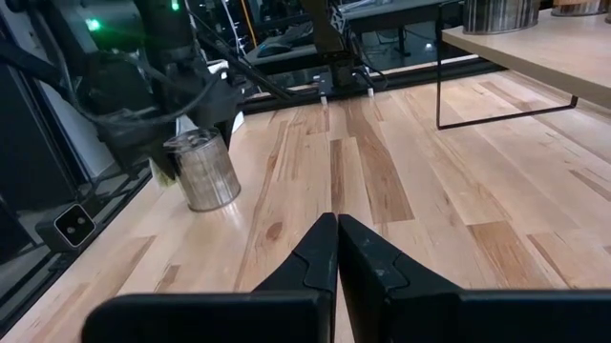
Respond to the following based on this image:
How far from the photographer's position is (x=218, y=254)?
0.333m

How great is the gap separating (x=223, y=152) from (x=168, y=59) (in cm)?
12.7

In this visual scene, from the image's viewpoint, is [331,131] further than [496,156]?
Yes

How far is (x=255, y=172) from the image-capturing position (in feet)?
1.592

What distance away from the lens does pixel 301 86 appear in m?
0.806

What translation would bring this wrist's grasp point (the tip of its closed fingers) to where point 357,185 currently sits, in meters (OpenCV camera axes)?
(0.052, -0.003, 0.288)

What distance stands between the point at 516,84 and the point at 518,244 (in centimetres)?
45.2

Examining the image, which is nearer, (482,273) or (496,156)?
(482,273)

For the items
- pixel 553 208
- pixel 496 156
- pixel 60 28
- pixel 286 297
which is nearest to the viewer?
pixel 286 297

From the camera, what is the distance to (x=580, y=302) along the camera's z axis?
1.41 inches

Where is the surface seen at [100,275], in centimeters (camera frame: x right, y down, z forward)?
(-23.0, 11.4, 34.2)

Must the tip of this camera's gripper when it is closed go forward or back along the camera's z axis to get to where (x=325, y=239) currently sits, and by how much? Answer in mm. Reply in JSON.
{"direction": "back", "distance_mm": 27}

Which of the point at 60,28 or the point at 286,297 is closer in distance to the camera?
the point at 286,297

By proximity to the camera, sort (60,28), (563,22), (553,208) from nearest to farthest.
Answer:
1. (60,28)
2. (553,208)
3. (563,22)

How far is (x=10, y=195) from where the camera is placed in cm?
204.8

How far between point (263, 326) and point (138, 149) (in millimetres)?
366

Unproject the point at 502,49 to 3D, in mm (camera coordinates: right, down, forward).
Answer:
(176, -112, 279)

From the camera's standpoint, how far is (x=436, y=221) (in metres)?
0.312

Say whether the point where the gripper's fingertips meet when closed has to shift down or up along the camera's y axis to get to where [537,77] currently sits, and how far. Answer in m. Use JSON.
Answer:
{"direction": "up", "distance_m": 0.089}

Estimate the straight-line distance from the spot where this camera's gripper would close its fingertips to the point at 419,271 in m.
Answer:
0.045

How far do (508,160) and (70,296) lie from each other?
51.7 cm

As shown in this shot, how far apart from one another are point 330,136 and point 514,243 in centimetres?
33.9

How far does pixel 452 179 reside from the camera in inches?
14.43

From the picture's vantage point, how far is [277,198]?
40.8cm

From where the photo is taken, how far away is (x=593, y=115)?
0.433 meters

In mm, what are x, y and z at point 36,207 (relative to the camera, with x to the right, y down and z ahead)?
(-1858, 236, 2112)

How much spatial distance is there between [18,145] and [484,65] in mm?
2534
